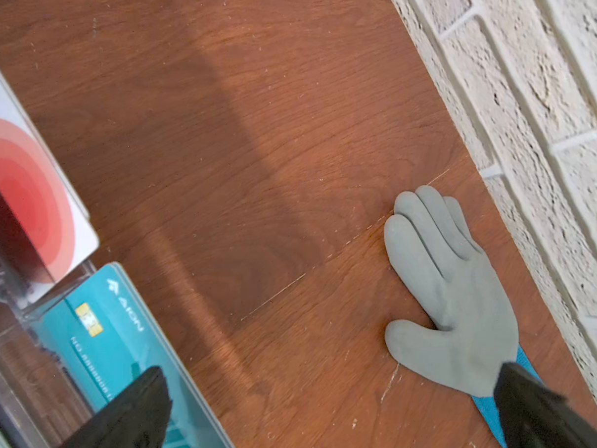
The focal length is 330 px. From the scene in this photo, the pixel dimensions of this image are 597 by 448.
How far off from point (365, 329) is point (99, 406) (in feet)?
0.583

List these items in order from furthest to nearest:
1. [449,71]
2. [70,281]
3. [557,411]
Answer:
[449,71], [70,281], [557,411]

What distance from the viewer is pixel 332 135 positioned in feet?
0.903

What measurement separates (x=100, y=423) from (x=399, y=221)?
0.725 feet

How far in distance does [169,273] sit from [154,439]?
5.45 inches

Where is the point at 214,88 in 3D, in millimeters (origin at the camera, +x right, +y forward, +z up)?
(-61, 246, 94)

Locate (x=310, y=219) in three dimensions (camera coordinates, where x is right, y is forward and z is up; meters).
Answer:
(0.010, 0.259, 0.004)

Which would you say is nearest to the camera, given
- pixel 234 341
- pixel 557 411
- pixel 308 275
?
pixel 557 411

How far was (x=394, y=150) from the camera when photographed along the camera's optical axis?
29.5 cm

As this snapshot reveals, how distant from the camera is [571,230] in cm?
29.1

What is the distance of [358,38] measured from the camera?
29.8 cm

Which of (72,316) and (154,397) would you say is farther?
(72,316)

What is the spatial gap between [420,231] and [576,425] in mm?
204

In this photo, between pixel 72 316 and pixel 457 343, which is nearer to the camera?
pixel 72 316

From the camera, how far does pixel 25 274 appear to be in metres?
0.126

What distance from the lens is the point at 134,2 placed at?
0.770 feet

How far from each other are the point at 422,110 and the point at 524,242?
0.173 m

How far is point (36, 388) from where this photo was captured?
14.1cm

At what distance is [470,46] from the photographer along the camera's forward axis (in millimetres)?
286

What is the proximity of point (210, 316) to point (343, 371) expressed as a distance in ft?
0.339

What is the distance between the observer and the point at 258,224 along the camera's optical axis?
24.5 cm

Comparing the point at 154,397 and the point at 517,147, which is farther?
the point at 517,147

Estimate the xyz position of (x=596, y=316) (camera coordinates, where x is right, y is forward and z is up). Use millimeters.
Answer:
(297, 310, -86)
